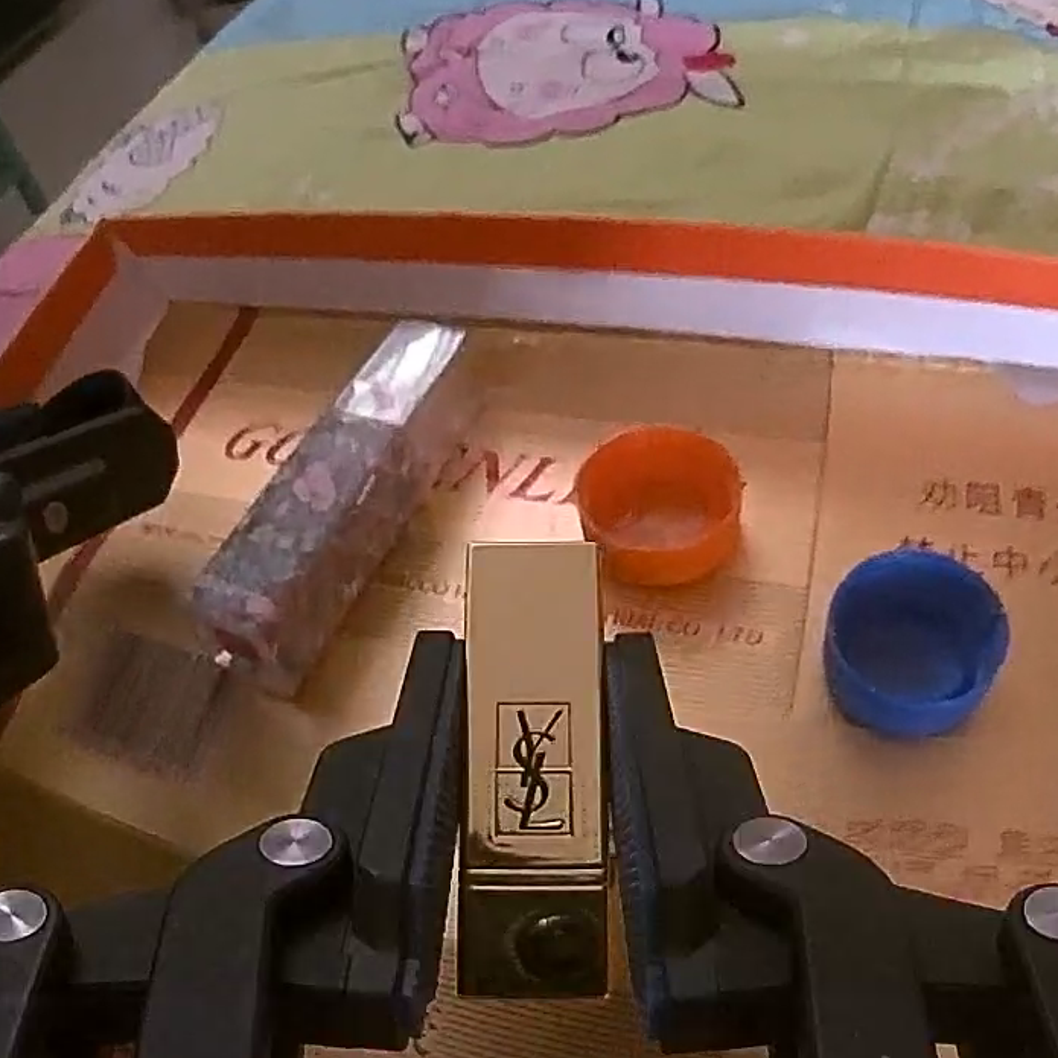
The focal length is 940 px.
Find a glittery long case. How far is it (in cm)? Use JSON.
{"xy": [332, 510], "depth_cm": 16.4}
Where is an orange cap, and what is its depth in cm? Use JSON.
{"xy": [659, 503], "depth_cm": 17.6}
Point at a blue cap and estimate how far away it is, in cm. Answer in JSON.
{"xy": [914, 643], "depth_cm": 14.4}
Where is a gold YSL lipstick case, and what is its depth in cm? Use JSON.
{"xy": [533, 731], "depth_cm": 10.9}
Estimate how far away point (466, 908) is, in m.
0.097
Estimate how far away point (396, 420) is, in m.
0.177
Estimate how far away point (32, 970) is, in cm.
5.6
